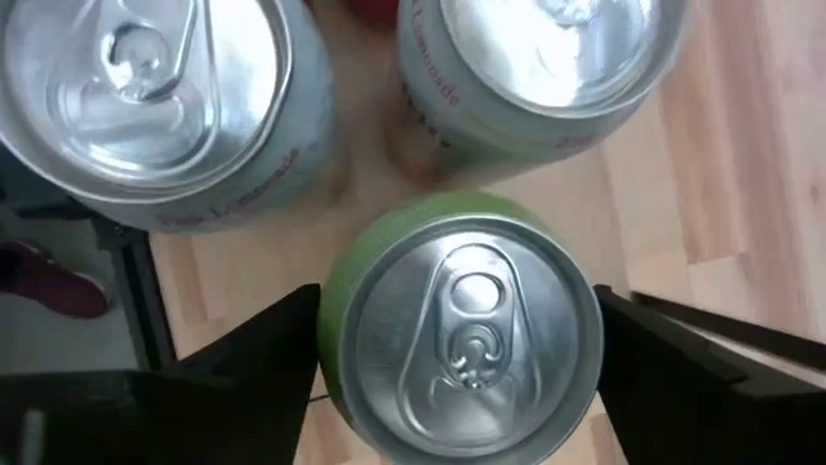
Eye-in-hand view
Prompt: Estimate the distance from the camera to the green can at (461, 328). (Unit: metres) Leave out the unit.
Response: 0.080

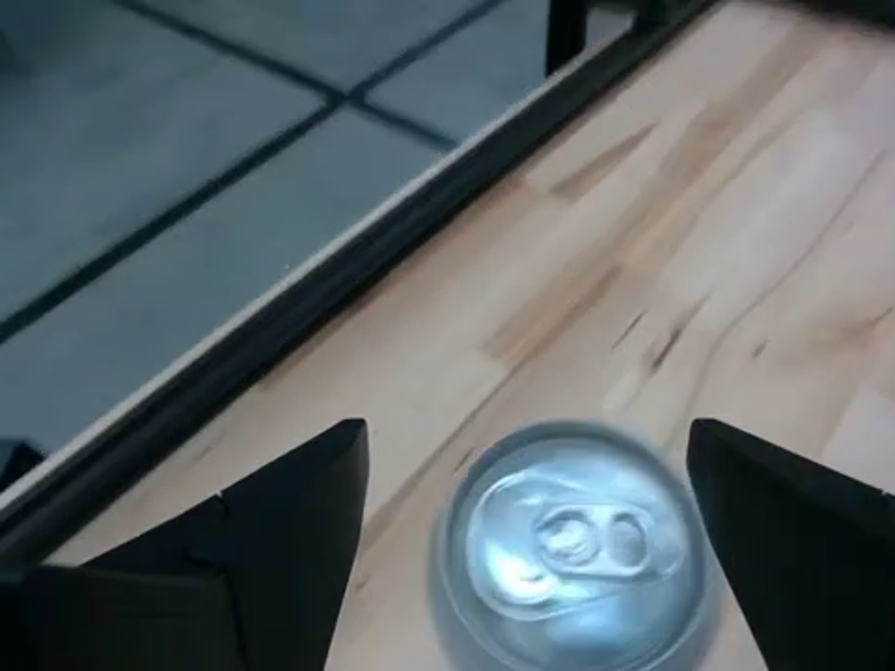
Prompt: Estimate the distance from the camera to the can at (571, 548). (Unit: metres) Leave out the unit.
Response: 0.125

